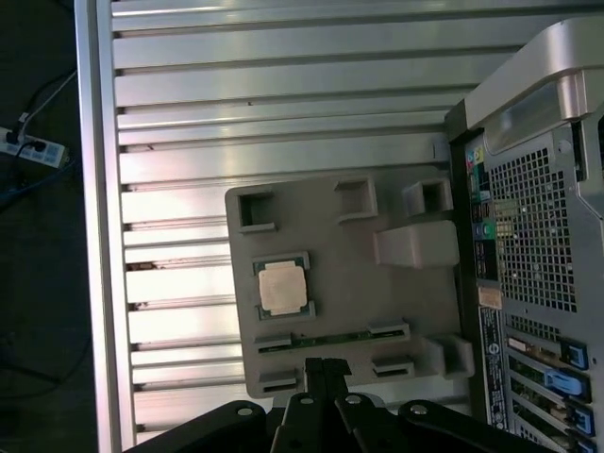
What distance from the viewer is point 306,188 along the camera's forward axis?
1.217ft

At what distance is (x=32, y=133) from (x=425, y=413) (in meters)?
1.455

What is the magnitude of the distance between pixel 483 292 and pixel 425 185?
11.5cm

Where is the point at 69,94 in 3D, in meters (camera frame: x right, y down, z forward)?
(-0.750, -0.445, 1.200)

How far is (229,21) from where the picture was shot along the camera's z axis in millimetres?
385

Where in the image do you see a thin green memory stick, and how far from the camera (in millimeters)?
(330, 341), 359 millimeters

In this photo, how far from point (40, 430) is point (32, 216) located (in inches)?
26.37

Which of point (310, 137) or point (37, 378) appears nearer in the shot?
point (310, 137)

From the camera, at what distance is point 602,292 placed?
8.36 inches

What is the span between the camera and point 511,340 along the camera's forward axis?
33.1cm

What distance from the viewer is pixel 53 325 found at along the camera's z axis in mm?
1157

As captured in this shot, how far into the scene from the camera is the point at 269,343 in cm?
34.2

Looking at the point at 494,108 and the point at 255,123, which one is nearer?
the point at 494,108

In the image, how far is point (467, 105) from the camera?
32.4 cm

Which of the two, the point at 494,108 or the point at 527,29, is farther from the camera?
the point at 527,29

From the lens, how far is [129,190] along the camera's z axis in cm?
37.8

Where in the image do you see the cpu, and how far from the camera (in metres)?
(281,288), 0.352 metres

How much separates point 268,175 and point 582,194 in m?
0.258

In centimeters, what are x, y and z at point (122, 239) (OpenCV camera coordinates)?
(-17.9, 0.7, 37.3)
